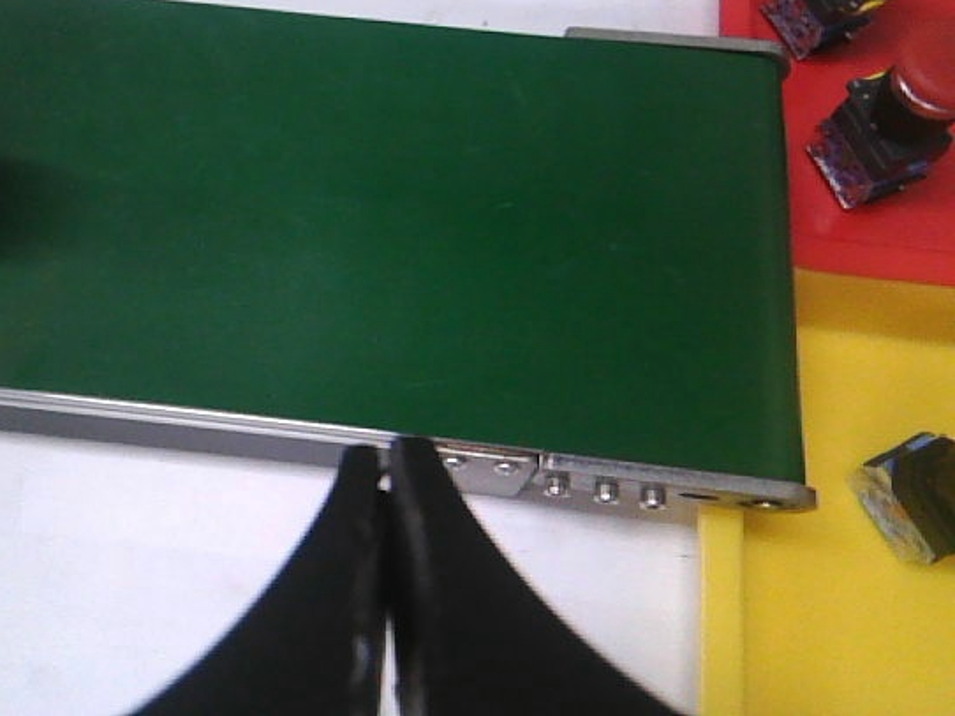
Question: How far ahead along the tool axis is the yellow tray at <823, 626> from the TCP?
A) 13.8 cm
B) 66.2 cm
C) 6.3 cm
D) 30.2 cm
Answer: A)

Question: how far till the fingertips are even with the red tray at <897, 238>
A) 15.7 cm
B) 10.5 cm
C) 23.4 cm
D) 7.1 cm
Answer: C)

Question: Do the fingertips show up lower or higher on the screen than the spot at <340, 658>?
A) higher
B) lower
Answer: A)

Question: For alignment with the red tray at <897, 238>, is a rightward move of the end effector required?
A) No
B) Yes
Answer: B)

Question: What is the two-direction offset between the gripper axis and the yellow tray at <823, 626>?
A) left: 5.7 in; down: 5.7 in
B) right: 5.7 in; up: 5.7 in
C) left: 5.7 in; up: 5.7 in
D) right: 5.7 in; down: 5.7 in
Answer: D)

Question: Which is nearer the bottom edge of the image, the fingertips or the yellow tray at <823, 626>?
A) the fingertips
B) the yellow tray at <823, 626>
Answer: B)

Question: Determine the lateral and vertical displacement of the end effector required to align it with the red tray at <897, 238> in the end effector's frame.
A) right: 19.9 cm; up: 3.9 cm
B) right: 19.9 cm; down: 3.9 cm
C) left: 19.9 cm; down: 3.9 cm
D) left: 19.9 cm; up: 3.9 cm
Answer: B)

